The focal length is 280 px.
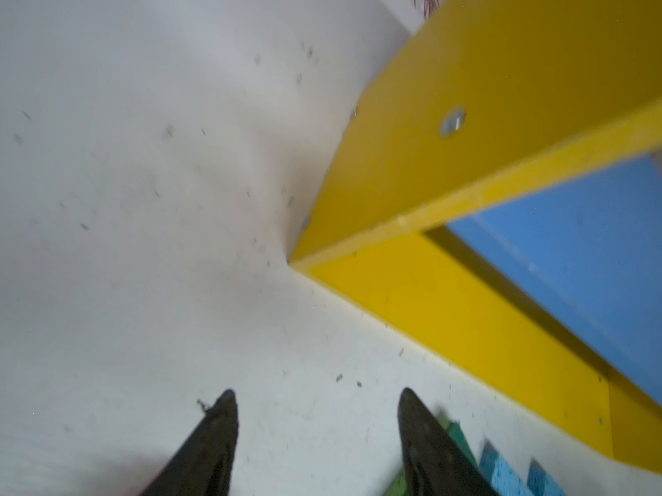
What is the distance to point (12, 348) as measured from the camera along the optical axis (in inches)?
5.12

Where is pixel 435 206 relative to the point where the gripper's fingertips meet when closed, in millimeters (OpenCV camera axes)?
(45, -64, 13)

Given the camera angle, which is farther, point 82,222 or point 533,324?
point 533,324

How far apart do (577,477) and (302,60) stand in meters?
0.550

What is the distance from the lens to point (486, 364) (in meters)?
0.301

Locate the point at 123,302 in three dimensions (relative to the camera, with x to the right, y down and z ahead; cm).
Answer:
(-12.2, 3.0, 15.7)

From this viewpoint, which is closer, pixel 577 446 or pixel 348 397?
pixel 348 397

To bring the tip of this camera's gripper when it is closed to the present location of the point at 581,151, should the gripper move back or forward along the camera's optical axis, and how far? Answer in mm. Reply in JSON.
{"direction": "back", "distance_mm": 18}

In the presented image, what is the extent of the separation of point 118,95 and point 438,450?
0.798 feet

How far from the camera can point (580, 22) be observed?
0.303 ft

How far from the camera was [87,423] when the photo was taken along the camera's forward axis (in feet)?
0.457

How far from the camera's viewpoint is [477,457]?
0.280 meters

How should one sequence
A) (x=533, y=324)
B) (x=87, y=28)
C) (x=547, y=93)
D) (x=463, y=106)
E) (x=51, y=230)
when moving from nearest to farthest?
(x=547, y=93), (x=463, y=106), (x=51, y=230), (x=87, y=28), (x=533, y=324)

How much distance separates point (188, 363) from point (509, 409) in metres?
0.335

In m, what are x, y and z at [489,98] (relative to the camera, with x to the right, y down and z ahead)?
(0.061, -0.054, 0.110)

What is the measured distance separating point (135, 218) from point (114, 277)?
0.117ft

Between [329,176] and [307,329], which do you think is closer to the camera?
[307,329]

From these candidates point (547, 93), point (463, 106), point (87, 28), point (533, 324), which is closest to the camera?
point (547, 93)

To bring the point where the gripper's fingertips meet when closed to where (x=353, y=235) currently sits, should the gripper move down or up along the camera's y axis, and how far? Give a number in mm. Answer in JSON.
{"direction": "up", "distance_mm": 55}

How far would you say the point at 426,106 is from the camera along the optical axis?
0.499ft

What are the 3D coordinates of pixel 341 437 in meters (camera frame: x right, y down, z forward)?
(0.007, 0.131, 0.211)

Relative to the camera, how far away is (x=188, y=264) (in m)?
0.179

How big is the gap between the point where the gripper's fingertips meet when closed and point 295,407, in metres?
0.118

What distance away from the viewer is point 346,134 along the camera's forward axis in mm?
265

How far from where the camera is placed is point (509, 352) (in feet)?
1.065

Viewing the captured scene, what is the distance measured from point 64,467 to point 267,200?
0.591 feet

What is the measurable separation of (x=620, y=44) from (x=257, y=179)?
0.194 meters
